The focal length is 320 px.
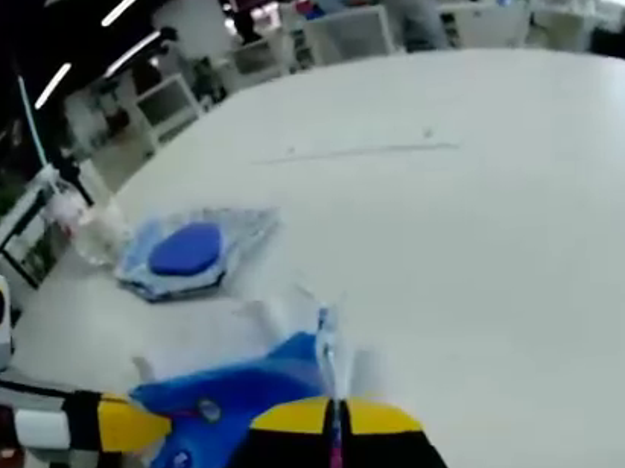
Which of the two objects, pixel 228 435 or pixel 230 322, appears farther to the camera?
pixel 230 322

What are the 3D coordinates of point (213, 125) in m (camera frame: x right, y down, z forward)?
(-0.265, -0.292, 0.800)

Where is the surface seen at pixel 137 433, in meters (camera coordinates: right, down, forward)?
(-0.099, 0.108, 0.133)

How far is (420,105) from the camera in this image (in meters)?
0.467

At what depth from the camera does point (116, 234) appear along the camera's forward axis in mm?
381

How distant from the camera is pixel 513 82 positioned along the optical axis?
0.456 m

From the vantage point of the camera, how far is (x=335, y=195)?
0.343 m

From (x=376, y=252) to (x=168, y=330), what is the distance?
0.203 m

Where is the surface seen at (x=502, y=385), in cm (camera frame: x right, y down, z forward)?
(10.8, 8.5, 14.5)

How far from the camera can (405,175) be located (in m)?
0.329

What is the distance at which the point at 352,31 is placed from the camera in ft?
4.948

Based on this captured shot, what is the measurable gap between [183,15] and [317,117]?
17.376ft

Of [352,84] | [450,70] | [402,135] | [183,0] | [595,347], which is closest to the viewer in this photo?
[595,347]

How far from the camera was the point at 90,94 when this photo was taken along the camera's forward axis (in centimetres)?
429.4

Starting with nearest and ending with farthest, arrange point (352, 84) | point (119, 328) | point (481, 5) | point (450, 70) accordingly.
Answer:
1. point (119, 328)
2. point (450, 70)
3. point (352, 84)
4. point (481, 5)

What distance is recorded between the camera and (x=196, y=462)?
13.4 centimetres

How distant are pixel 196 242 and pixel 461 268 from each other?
0.270 m

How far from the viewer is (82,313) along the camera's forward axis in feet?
1.155

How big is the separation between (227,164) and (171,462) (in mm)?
463

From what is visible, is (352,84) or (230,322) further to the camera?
(352,84)

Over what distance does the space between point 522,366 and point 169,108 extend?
2.545 m

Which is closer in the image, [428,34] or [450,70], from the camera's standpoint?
[450,70]

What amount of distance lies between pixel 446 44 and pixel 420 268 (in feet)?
8.475
